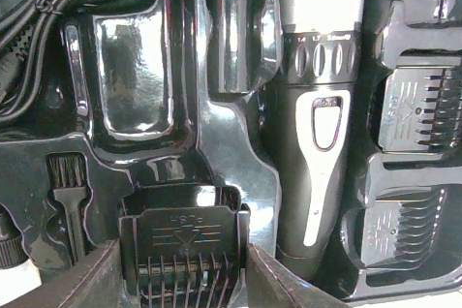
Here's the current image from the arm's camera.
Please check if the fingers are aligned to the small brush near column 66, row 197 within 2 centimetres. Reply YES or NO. NO
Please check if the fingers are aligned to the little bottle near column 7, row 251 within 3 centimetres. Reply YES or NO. NO
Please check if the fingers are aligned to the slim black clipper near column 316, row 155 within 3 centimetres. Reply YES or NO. NO
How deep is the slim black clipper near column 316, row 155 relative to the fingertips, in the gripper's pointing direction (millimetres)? ~42 millimetres
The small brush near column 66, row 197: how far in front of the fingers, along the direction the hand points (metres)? ~0.018 metres
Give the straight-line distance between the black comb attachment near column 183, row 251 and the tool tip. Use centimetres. ~0.7 centimetres
